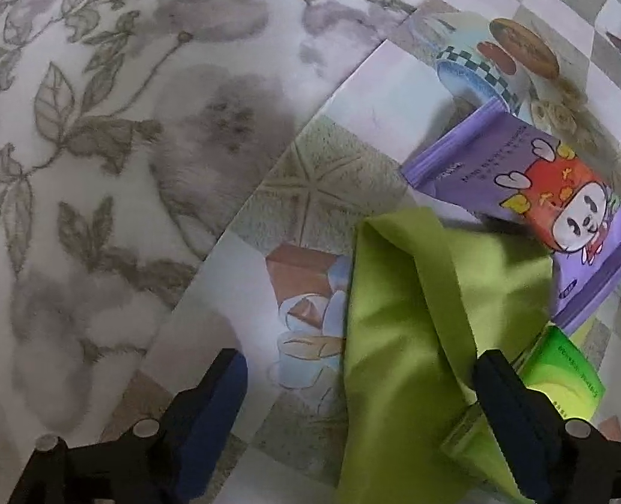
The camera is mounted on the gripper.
Operator: Give me the direct distance from the floral blanket seen at (78, 146) to the purple cartoon box seen at (540, 200).
Robot: 7.4 inches
Operator: What distance is the floral blanket seen at (78, 146) from the camera at?
Robot: 5.4 inches
Operator: Say the depth of the spot at pixel (398, 101).
Robot: 6.1 inches
Operator: Camera-to-green cloth seen at (408, 344) range?
Robot: 4.8 inches
Operator: I need to know which is nearer the camera, the small green carton seen at (570, 374) or the spot at pixel (302, 41).
Robot: the small green carton seen at (570, 374)
Operator: How far away does the spot at pixel (175, 434) sit from the point where this was shot?
Robot: 2.8 inches
